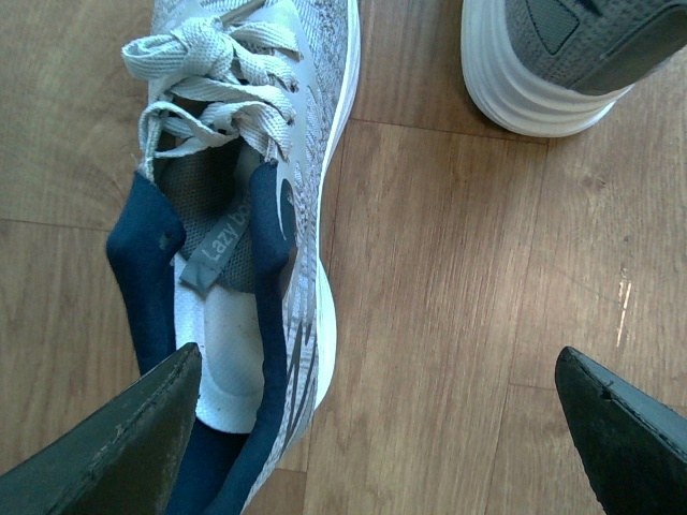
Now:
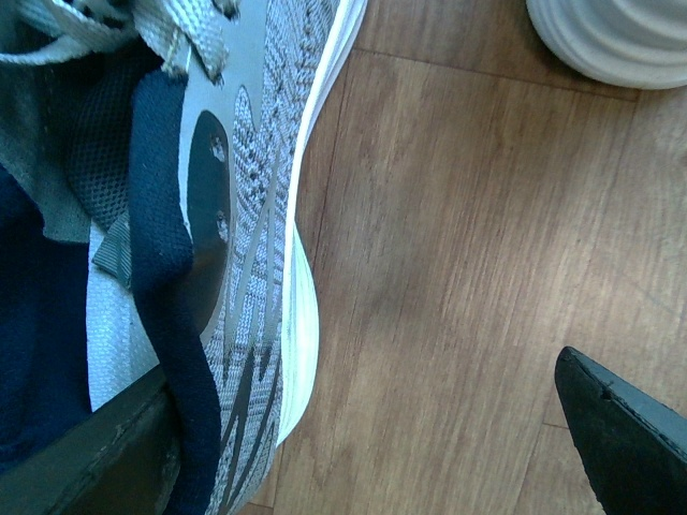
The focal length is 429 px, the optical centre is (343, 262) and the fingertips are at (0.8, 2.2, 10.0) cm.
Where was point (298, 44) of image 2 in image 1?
[320, 128]
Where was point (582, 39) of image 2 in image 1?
[503, 108]
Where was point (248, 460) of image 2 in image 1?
[301, 401]
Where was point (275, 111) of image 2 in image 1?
[311, 171]
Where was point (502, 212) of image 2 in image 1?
[463, 227]
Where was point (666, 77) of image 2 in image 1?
[560, 130]
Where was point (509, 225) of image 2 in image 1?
[469, 236]
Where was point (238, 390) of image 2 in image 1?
[294, 346]
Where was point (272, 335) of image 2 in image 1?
[311, 316]
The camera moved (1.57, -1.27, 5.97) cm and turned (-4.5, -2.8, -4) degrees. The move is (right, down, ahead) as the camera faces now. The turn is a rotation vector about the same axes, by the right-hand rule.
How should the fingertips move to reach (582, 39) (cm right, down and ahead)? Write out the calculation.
Same point in image 1: (503, 108)
Lens distortion: small
With the camera's turn undone = (503, 108) rotated by (4.5, 2.8, 4) degrees = (545, 78)
Disparity in y = 78 − 39 = 39 px
Pixels from centre = 78 − 262 = -184 px
Depth = (focal length × move down − pixels from centre × move ahead) / disparity = (429 × (-1.27) − (-184) × 5.97) / 39 = (-544.83 − (-1098.48)) / 39 = 553.65 / 39 = 14.2 cm
Right of the camera = (x − centre x) × depth / focal length = (582 − 343) × 14.2 / 429 = 7.9 cm
Down from the camera = (y − centre y) × depth / focal length = (39 − 262) × 14.2 / 429 = -7.4 cm
Offset = (right, down, depth) − fingertips = (7.9, -7.4, 14.2) − (0.8, 2.2, 10.0) = (7.1, -9.6, 4.2) cm
Between the fingers? no
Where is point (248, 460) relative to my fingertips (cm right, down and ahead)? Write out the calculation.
Same point in image 1: (301, 401)
Lens distortion: small
With the camera's turn undone = (301, 401) rotated by (4.5, 2.8, 4) degrees = (315, 362)
Disparity in y = 362 − 460 = -98 px
Pixels from centre = 362 − 262 = 100 px
Depth = (focal length × move down − pixels from centre × move ahead) / disparity = (429 × (-1.27) − 100 × 5.97) / (-98) = (-544.83 − 597) / (-98) = -1141.83 / (-98) = 11.7 cm
Right of the camera = (x − centre x) × depth / focal length = (248 − 343) × 11.7 / 429 = -2.6 cm
Down from the camera = (y − centre y) × depth / focal length = (460 − 262) × 11.7 / 429 = 5.4 cm
Offset = (right, down, depth) − fingertips = (-2.6, 5.4, 11.7) − (0.8, 2.2, 10.0) = (-3.4, 3.2, 1.7) cm
Between the fingers? no
